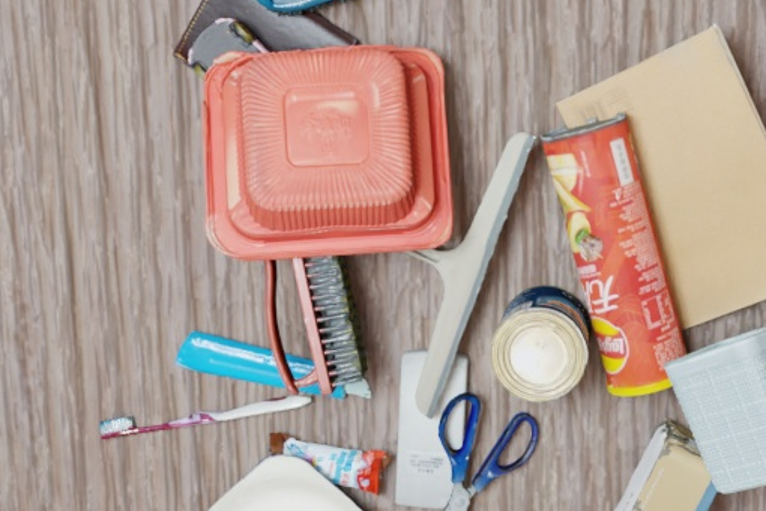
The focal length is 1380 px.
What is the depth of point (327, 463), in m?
1.151
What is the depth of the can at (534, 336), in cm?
108.9
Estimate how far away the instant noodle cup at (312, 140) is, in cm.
102.6
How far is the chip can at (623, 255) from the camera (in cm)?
108.3
